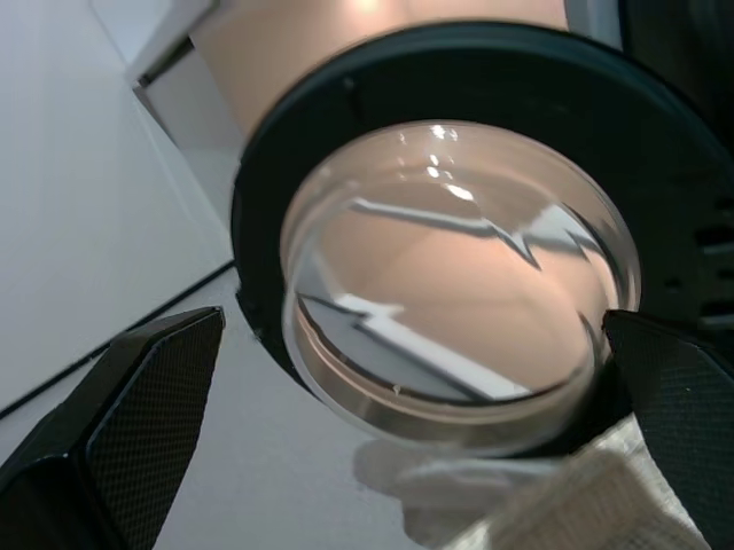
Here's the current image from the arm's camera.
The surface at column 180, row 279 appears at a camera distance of 168.3 centimeters.
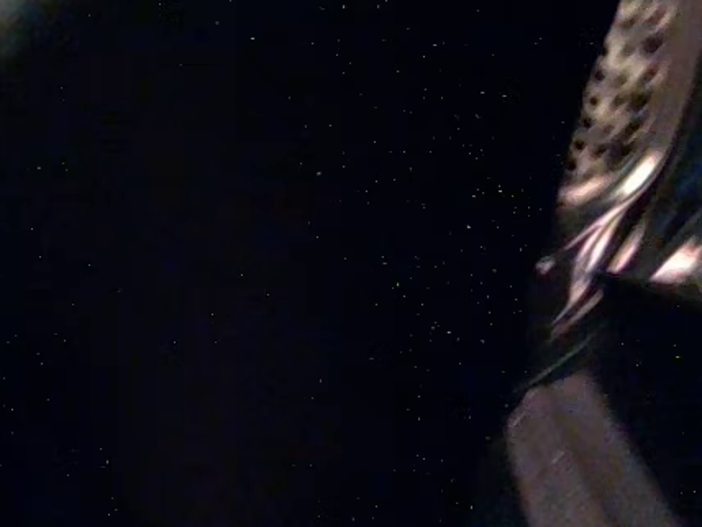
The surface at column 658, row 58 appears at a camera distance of 35.7 centimeters.
